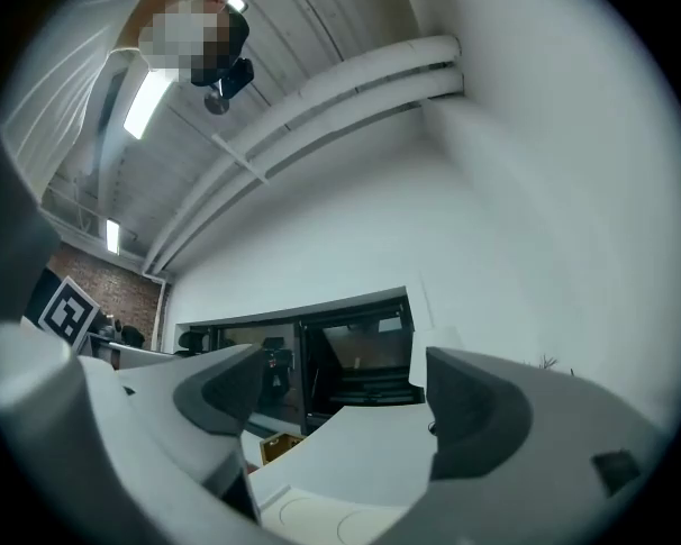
**Question:** Distance of the spot at pixel (299, 147) from the lens in millimeters?
**Answer:** 1022

**Question:** is the camera less than 820 millimeters away from the spot at pixel (299, 273)
Reply YES or NO.
**Answer:** NO

**Question:** Does the camera see the spot at pixel (275, 242) from a shorter distance than the spot at pixel (363, 220)? Reply YES or NO.
**Answer:** NO

**Question:** Depth estimate for the spot at pixel (396, 173), please. In millimeters, please.
**Answer:** 1110

**Question:** Order the spot at pixel (245, 179) and the spot at pixel (464, 317) by distance to the camera: which is closest?
**Answer:** spot at pixel (464, 317)

